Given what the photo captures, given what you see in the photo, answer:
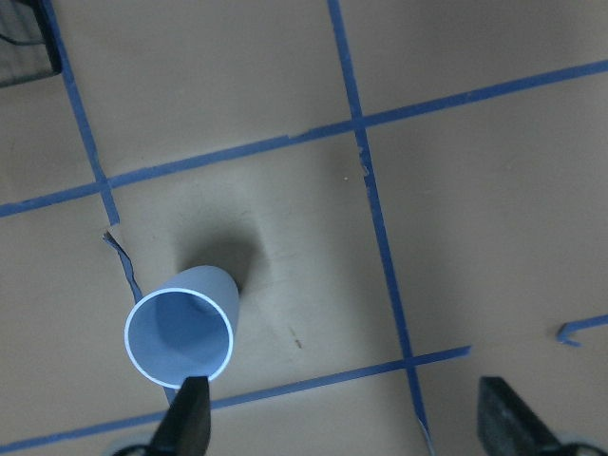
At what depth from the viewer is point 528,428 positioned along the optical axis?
113 millimetres

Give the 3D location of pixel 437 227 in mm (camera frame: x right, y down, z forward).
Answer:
(122, -2, 410)

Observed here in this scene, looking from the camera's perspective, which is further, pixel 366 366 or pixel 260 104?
pixel 366 366

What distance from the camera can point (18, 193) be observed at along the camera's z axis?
0.401 metres

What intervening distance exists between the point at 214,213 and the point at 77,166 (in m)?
0.129

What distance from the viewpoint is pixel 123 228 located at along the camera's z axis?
0.408 metres

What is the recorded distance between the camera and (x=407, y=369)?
438 millimetres

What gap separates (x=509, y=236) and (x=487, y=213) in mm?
31

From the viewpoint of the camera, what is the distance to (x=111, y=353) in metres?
0.433

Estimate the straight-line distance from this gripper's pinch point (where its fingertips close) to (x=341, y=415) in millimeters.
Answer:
316

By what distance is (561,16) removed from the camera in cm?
37.5

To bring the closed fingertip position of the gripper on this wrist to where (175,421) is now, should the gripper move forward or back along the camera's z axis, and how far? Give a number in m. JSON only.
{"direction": "back", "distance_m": 0.043}

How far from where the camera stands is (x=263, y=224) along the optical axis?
40.9 cm

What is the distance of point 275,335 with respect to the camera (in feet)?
1.412

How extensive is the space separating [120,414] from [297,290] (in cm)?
22.3

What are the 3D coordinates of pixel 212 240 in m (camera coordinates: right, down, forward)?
(-0.088, 0.010, 0.412)

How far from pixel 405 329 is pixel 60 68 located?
391 mm

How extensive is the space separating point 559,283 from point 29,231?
1.643ft

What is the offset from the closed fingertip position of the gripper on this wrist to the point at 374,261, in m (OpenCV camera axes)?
(0.052, -0.027, 0.256)

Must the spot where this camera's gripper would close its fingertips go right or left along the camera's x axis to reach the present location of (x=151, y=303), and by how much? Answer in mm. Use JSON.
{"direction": "left", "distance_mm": 136}

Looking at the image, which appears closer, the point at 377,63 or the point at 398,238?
the point at 377,63

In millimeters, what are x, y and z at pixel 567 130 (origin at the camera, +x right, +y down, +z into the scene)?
(233, -89, 393)

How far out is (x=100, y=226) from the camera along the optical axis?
1.338 ft

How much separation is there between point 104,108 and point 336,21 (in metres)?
0.215
